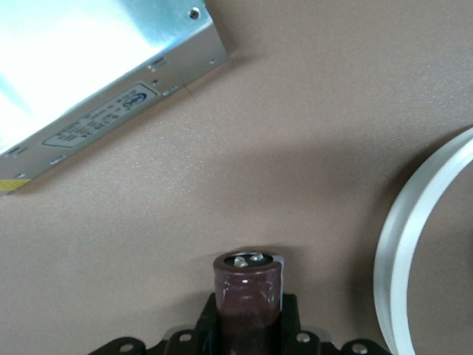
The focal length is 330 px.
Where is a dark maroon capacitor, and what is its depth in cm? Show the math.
Position in the image: (248, 277)
Opposite edges: (219, 325), (276, 325)
Apparent size = 276 − 219 = 57 px
Real size ≈ 2.3 cm
Depth = focal length × real size ÷ apparent size = 330 × 2.3 ÷ 57 = 13.3 cm
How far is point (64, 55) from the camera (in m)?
0.12
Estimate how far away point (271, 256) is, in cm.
14.8
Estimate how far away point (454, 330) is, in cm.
16.6
